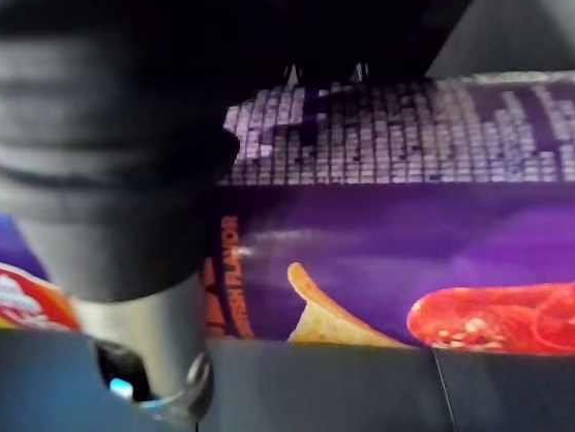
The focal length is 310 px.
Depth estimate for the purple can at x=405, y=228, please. approx. 6.8 centimetres
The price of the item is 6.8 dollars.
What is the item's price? The item's price is 6.8 dollars.
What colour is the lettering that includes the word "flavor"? Orange
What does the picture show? A purple cylindrical snack can with a chip and a red sauce or pepper pictured on it lies on a dark grey surface, with a black and silver gripper part in front of it.
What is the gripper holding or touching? Nothing clearly; it's over a snack can
